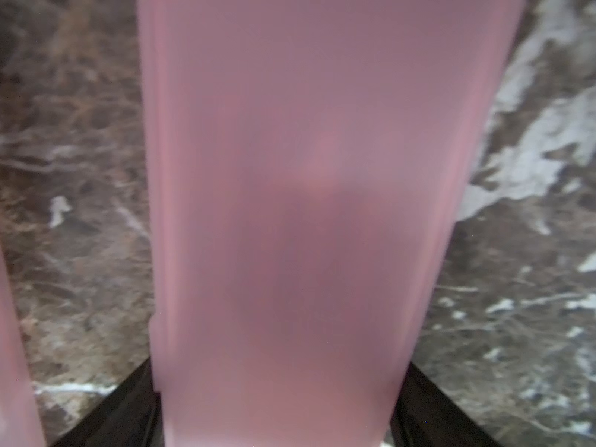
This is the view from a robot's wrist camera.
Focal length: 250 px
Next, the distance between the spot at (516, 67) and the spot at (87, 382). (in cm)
about 17.3 cm

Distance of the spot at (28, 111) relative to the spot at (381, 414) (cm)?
about 14.0 cm

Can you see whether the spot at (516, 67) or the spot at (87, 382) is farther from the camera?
the spot at (87, 382)

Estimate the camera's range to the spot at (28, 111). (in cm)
about 6.3 cm

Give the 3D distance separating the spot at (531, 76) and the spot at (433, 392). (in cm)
about 8.6 cm

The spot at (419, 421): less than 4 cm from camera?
no

